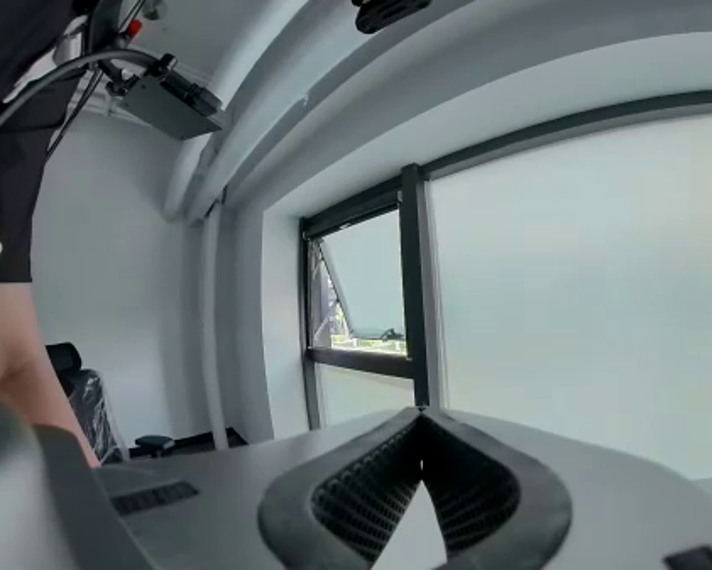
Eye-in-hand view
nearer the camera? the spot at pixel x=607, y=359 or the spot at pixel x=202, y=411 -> the spot at pixel x=607, y=359
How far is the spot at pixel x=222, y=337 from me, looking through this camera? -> approx. 196.1 cm
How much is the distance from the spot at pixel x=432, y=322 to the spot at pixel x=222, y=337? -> approx. 169.3 cm
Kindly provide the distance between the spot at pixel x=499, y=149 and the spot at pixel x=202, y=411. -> approx. 266.5 cm
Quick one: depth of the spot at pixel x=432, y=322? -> approx. 96.3 cm
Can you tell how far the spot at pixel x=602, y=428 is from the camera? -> approx. 51.8 cm
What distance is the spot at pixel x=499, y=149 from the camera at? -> approx. 75.1 cm
